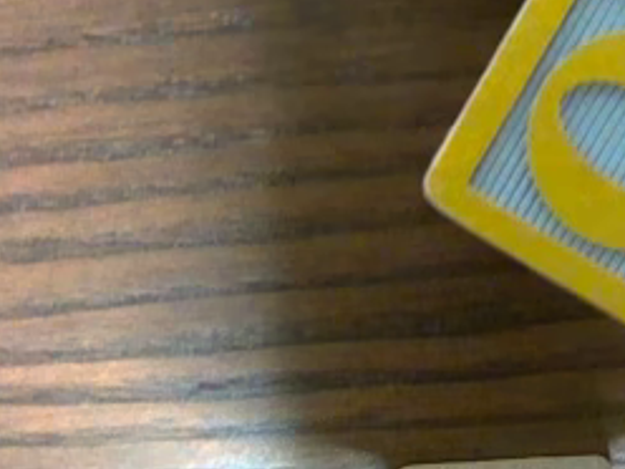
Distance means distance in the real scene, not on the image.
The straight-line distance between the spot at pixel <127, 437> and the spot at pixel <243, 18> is 5.7 cm.
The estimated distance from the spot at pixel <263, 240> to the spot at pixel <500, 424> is 3.9 cm.
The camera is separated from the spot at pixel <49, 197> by 11.4 cm.
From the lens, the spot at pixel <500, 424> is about 10.5 cm away.
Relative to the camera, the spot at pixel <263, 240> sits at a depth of 10.8 cm.
